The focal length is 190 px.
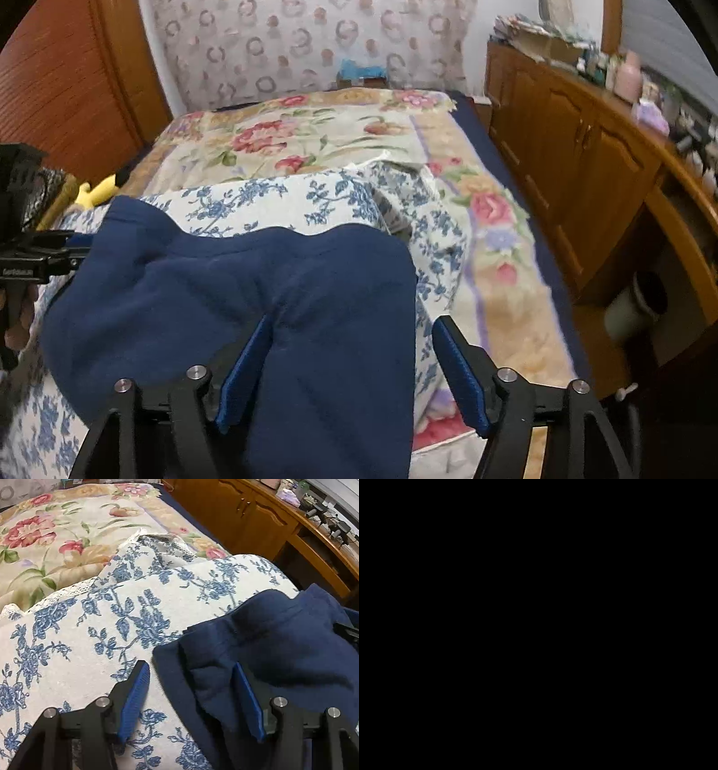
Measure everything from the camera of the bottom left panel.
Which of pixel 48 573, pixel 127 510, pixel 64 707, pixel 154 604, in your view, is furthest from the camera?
pixel 127 510

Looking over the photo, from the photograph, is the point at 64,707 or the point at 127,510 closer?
the point at 64,707

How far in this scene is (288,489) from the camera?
93.9 cm

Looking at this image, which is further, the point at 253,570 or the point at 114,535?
the point at 114,535

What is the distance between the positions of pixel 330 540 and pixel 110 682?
1.209 metres

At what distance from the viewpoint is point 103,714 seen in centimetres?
7.3

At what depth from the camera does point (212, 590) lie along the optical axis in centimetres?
20.1

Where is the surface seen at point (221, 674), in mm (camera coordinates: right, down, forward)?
(28, 35, 125)

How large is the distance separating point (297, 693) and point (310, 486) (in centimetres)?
169.3

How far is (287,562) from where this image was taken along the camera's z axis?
3.981 ft

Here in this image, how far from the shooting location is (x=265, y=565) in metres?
0.262

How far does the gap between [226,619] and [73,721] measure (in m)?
0.126

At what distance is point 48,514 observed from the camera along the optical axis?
2.084 feet

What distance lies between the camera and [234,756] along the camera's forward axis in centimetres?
9.6

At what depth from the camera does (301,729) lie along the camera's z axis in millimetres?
55

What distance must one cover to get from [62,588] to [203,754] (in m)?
0.516

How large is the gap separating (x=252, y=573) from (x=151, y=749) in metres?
0.236

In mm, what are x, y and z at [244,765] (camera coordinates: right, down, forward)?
(39, 90, 91)

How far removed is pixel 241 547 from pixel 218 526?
0.269m

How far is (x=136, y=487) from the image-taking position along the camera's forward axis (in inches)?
37.17

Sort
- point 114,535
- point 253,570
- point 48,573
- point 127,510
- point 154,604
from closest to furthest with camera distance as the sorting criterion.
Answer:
point 154,604 < point 253,570 < point 48,573 < point 114,535 < point 127,510

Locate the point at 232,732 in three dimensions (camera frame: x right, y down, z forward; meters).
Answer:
(0.032, 0.068, 0.102)

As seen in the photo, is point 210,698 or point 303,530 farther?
point 303,530
